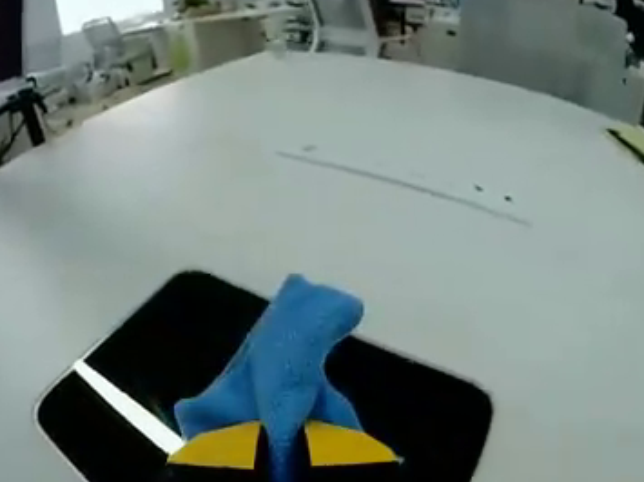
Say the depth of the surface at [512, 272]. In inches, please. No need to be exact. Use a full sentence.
In camera coordinates, the surface at [512, 272] has a depth of 11 inches.

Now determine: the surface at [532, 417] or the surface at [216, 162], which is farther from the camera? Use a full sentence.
Of the surface at [532, 417] and the surface at [216, 162], the one farther from the camera is the surface at [216, 162].

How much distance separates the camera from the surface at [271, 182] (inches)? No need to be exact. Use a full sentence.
The distance between the lens and the surface at [271, 182] is 15 inches.

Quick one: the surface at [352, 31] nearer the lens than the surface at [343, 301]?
No.

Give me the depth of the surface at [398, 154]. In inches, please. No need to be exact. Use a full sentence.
From the look of it, the surface at [398, 154] is 17 inches from the camera.

